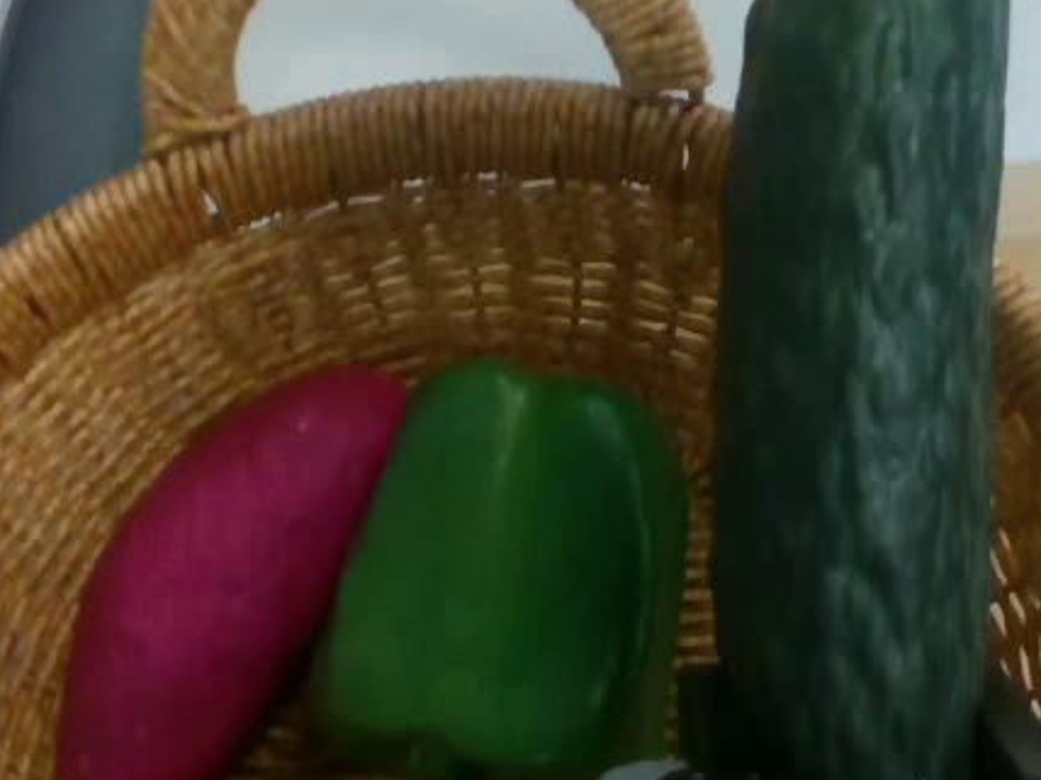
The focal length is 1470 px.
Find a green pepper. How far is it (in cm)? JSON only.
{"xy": [499, 637], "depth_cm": 24.6}
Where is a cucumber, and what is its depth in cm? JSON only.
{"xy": [862, 183], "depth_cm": 15.3}
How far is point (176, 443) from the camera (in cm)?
31.5
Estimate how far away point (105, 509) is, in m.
0.309
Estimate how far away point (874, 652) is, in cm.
14.9
